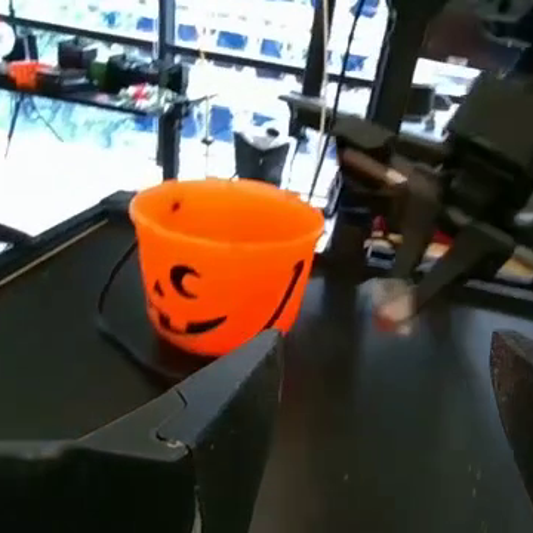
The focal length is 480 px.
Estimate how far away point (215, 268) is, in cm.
38.8
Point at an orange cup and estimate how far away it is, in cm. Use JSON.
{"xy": [227, 231], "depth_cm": 53.0}
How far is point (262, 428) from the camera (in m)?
0.09
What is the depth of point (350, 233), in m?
0.66
